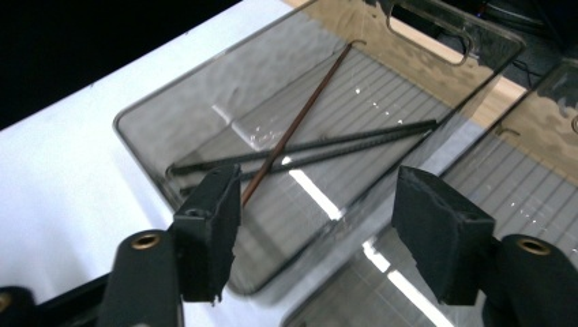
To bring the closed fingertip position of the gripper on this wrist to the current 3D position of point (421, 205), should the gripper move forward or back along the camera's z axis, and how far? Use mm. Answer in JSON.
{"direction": "back", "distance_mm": 27}

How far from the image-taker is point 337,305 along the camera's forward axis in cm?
20.2

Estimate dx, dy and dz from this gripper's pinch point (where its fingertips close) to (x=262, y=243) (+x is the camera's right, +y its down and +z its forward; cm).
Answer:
(-2.9, 5.4, 11.4)

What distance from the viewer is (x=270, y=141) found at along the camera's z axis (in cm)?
27.4

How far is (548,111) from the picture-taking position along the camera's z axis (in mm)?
227

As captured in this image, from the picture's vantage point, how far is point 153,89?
32.1 centimetres

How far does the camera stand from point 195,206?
0.240ft

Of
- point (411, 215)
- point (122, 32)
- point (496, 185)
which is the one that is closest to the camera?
point (411, 215)

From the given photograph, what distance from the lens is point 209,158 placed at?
269mm

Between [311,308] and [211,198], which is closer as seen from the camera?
[211,198]

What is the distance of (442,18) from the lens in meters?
0.246

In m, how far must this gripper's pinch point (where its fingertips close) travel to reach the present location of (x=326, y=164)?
0.146

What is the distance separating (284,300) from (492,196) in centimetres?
18.0

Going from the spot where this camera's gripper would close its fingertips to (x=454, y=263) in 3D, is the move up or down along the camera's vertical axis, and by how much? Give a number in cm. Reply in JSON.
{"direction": "down", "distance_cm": 1.8}

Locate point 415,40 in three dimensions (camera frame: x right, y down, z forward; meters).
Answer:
(0.121, -0.119, 0.283)

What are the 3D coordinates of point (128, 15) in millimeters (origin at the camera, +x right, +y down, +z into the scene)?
(-228, -211, 420)

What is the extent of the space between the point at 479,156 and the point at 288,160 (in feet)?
0.535

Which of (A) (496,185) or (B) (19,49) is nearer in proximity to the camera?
(A) (496,185)

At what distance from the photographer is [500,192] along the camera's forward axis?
0.233 m

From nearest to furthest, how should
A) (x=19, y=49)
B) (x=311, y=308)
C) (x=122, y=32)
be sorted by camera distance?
(x=311, y=308)
(x=19, y=49)
(x=122, y=32)

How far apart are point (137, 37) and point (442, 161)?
443 millimetres

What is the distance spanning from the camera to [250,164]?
0.261 metres

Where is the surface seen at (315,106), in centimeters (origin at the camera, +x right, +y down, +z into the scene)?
(2.6, -5.5, 29.0)

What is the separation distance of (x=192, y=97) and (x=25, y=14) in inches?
11.86

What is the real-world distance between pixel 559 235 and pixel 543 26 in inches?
58.58

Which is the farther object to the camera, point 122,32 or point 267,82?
point 122,32

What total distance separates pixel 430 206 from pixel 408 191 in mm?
12
